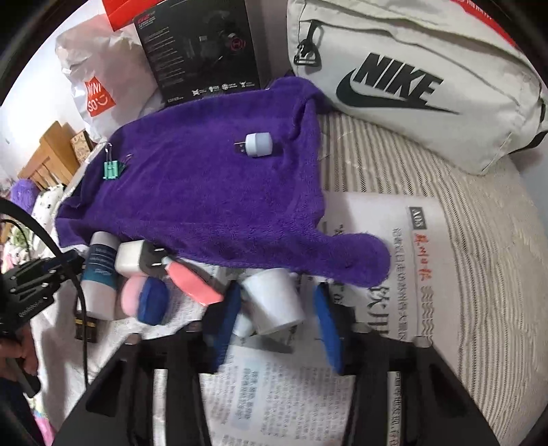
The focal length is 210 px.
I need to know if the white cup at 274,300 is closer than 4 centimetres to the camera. No.
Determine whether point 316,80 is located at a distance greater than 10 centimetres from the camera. Yes.
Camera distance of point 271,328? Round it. 10 centimetres.
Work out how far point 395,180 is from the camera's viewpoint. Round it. 17 centimetres.
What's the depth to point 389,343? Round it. 7 centimetres.
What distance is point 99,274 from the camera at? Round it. 12 centimetres.
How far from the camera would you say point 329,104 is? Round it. 23 centimetres.
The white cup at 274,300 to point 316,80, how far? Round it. 25 centimetres.
